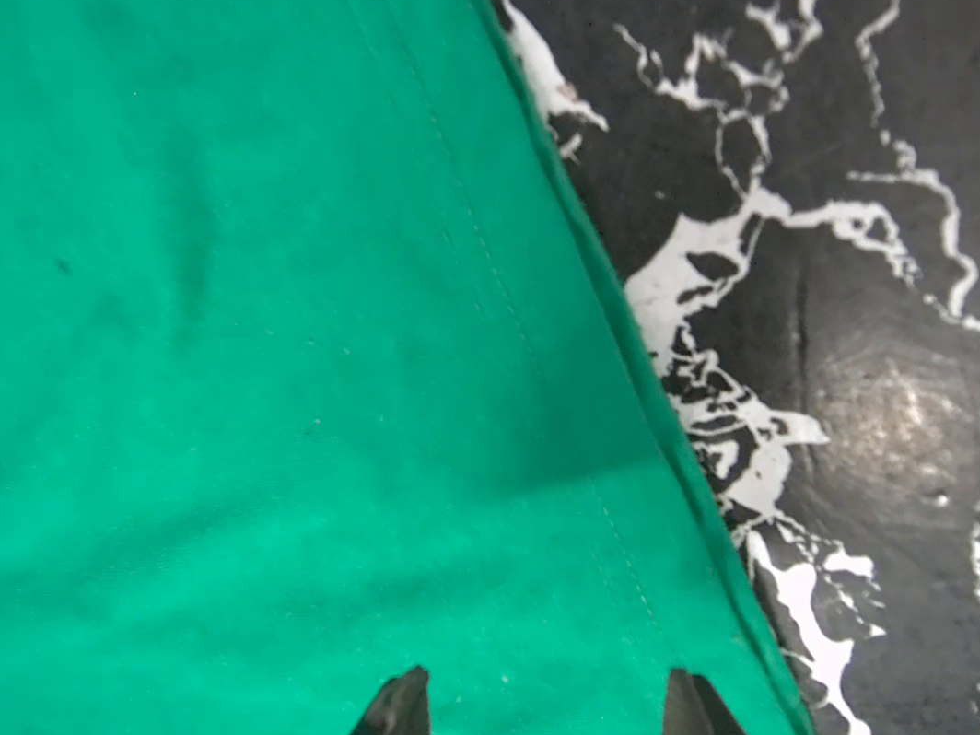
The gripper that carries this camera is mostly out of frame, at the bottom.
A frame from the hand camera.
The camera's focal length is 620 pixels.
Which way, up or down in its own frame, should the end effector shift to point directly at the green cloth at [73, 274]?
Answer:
It's up.
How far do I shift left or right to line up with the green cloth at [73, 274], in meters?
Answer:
That's 0.104 meters left.
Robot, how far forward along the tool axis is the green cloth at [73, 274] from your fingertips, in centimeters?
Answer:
I'd say 6.3 centimeters.
